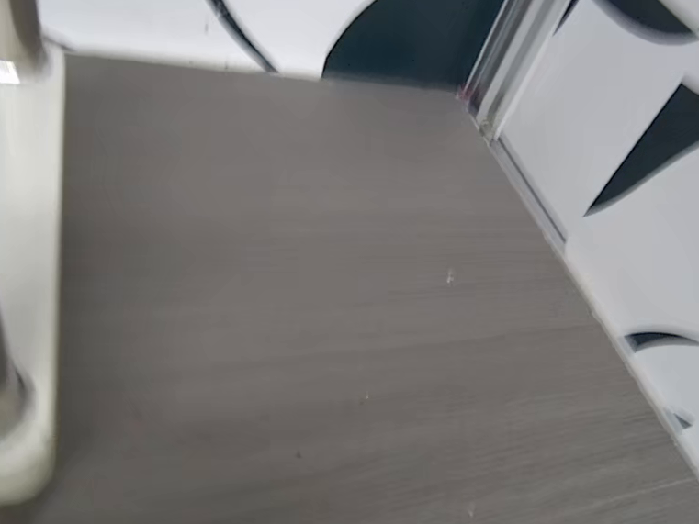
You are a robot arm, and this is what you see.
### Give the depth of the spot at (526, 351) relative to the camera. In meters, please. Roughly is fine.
0.34

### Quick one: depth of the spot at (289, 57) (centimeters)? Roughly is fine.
50

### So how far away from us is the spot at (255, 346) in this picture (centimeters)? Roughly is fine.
29

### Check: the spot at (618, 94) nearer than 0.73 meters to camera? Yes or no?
Yes

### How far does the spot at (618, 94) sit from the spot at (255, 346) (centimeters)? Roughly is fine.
33

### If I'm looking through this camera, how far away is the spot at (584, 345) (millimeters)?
362

